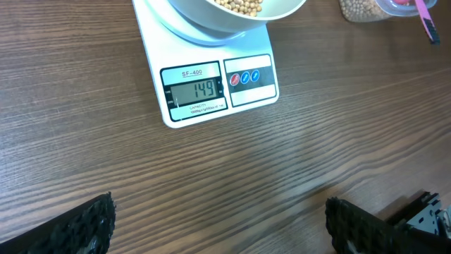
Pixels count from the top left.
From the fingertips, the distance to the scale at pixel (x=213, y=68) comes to 7 in.
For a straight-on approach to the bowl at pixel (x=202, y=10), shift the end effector 1 in left and 3 in up.
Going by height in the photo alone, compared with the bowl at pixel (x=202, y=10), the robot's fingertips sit lower.
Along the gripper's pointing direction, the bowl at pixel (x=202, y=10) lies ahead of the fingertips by 5 in.
